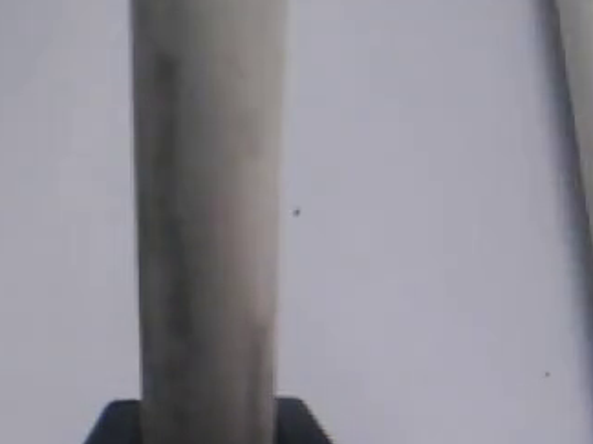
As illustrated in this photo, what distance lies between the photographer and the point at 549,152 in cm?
21.9

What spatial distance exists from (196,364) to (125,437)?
26mm

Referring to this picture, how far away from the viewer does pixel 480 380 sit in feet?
0.718

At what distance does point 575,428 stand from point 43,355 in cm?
12.7

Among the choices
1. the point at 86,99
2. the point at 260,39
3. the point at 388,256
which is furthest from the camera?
the point at 388,256

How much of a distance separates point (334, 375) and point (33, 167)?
82 millimetres

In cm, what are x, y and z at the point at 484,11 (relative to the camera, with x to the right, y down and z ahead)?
(4.2, -4.8, 21.3)

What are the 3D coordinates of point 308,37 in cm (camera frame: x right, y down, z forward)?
(0.3, -4.1, 20.1)

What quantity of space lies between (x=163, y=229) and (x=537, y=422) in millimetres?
168

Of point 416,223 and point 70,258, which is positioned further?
point 416,223

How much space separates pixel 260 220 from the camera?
3.08 inches

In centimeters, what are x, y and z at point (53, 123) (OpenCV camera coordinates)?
(-5.1, -2.1, 18.6)

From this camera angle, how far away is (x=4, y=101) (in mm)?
183

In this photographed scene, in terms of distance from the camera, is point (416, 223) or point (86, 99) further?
point (416, 223)

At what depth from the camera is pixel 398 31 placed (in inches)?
8.18

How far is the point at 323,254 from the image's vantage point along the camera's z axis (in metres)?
0.206

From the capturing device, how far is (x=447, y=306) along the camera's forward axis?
21.5 cm

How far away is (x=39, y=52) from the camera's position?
0.604ft

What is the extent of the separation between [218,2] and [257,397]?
0.121ft

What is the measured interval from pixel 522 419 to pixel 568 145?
65 millimetres

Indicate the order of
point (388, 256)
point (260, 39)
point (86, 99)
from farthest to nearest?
point (388, 256), point (86, 99), point (260, 39)

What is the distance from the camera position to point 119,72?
7.43 inches

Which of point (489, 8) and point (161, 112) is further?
point (489, 8)
